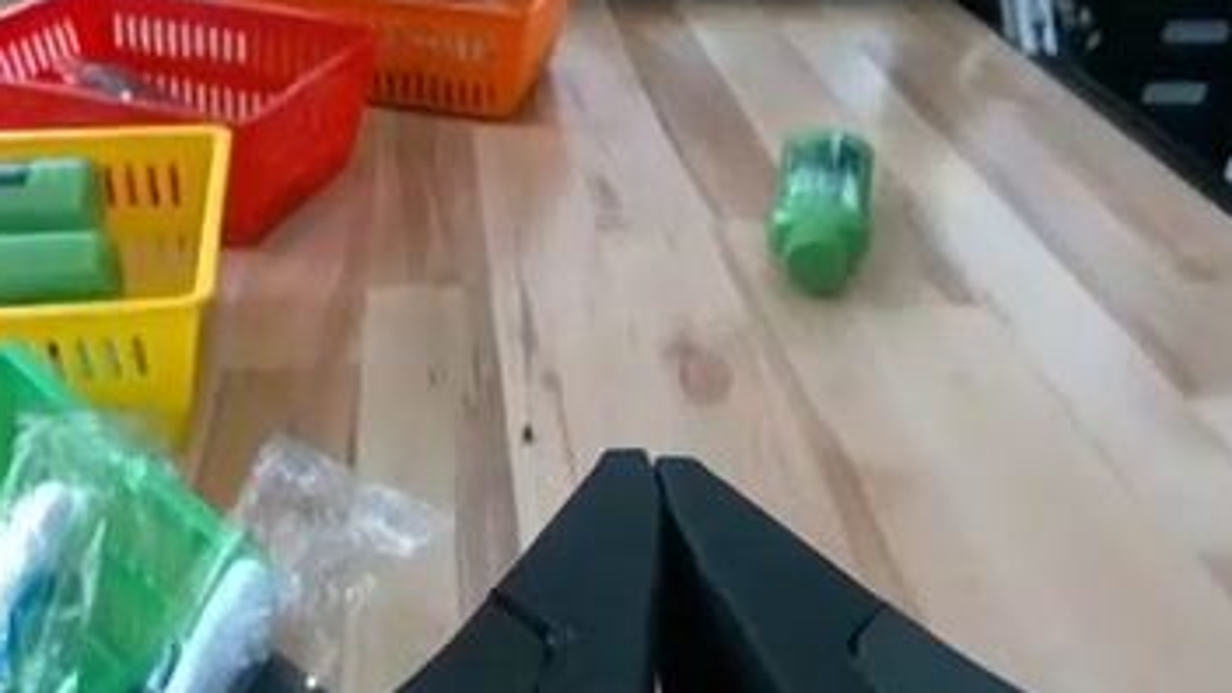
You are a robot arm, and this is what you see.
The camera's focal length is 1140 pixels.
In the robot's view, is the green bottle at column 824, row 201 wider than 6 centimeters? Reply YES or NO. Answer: NO
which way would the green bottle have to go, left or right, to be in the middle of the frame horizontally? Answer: left
